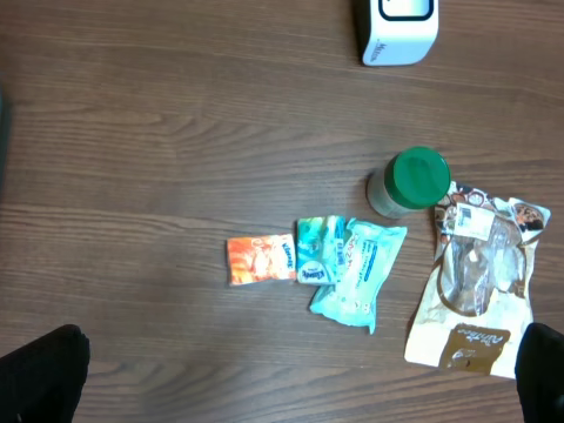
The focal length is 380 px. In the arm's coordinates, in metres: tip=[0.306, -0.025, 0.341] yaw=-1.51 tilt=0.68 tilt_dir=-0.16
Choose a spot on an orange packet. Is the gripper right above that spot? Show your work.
Orange packet: at (260, 259)
Going straight down, the gripper lands at: (235, 302)
Error right in the picture ≈ 0.024 m
Error up in the picture ≈ 0.047 m
Picture right, in the arm's axes = (cos(yaw), sin(yaw)) = (cos(-1.51), sin(-1.51)) = (0.061, -0.998)
Picture up, in the arm's axes = (-sin(yaw), cos(yaw)) = (0.998, 0.061)
Move = error right * picture right + error up * picture up = 0.024 * (0.061, -0.998) + 0.047 * (0.998, 0.061) = (0.048, -0.021) m
New position = tip + move = (0.306, -0.025) + (0.048, -0.021) = (0.354, -0.046) m
Distance to move = sqrt(0.048^2 + (-0.021)^2) = 0.052 m
Lined up (within 0.02 m)? 0.052 >= 0.02, so no
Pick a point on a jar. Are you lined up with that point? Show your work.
Jar: at (418, 176)
Going straight down, the gripper lands at: (235, 302)
Error right in the picture ≈ 0.183 m
Error up in the picture ≈ 0.132 m
Picture right, in the arm's axes = (cos(yaw), sin(yaw)) = (cos(-1.51), sin(-1.51)) = (0.061, -0.998)
Picture up, in the arm's axes = (-sin(yaw), cos(yaw)) = (0.998, 0.061)
Move = error right * picture right + error up * picture up = 0.183 * (0.061, -0.998) + 0.132 * (0.998, 0.061) = (0.143, -0.175) m
New position = tip + move = (0.306, -0.025) + (0.143, -0.175) = (0.449, -0.200) m
Distance to move = sqrt(0.143^2 + (-0.175)^2) = 0.226 m
Lined up (within 0.02 m)? 0.226 >= 0.02, so no
